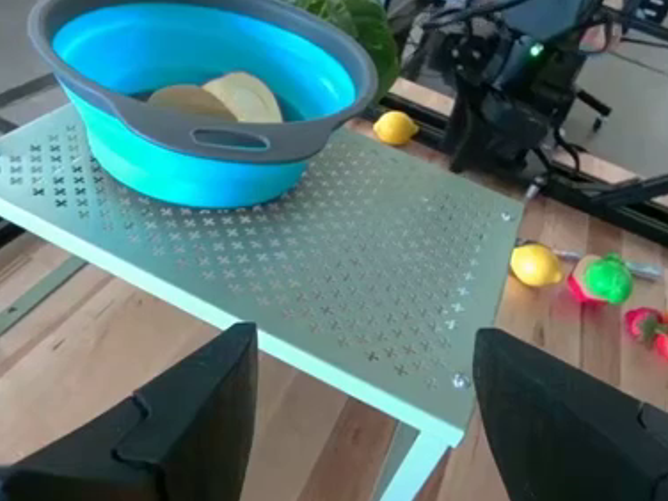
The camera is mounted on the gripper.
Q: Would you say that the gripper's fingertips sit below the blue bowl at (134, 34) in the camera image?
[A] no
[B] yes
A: [B] yes
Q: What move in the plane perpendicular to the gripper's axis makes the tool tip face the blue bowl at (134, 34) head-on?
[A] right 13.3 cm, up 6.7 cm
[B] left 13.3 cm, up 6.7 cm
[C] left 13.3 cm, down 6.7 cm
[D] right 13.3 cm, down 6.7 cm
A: [B] left 13.3 cm, up 6.7 cm
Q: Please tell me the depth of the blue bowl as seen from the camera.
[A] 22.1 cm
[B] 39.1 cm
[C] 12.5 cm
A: [B] 39.1 cm
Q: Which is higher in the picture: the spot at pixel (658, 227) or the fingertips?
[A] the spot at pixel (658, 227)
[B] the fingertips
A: [A] the spot at pixel (658, 227)
